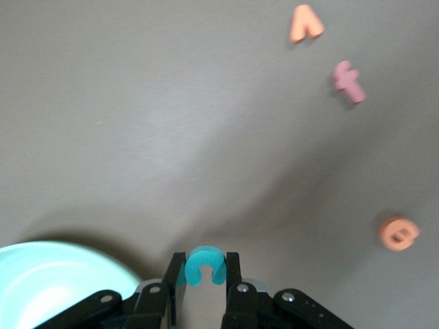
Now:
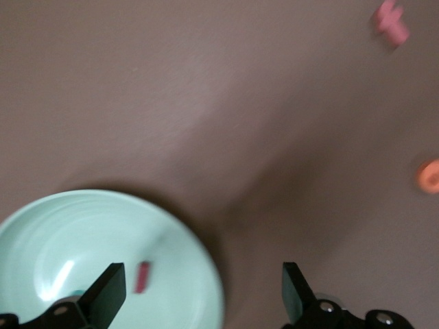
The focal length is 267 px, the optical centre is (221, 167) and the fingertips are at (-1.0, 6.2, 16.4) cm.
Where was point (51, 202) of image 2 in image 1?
[3, 255]
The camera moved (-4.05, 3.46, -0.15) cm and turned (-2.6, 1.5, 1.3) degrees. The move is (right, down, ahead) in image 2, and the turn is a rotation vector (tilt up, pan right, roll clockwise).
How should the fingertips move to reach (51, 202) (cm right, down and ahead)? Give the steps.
Same point in image 1: (3, 255)
Lens distortion: small
Corrected for the turn = (3, 255) rotated by (2.6, -1.5, -1.3) degrees = (-4, 249)
Disparity in x = -4 − 51 = -55 px
Pixels from centre = -4 − 221 = -225 px
Depth = (focal length × move right − pixels from centre × move ahead) / disparity = (267 × (-4.05) − (-225) × (-0.15)) / (-55) = (-1081.35 − 33.75) / (-55) = -1115.1 / (-55) = 20.3 cm
Right of the camera = (x − centre x) × depth / focal length = (51 − 221) × 20.3 / 267 = -12.9 cm
Down from the camera = (y − centre y) × depth / focal length = (202 − 167) × 20.3 / 267 = 2.7 cm
From the fingertips = (right, down, depth) − fingertips = (-12.9, 2.7, 20.3) − (-1.0, 6.2, 16.4) = (-11.9, -3.5, 3.9) cm
Between the fingers? no
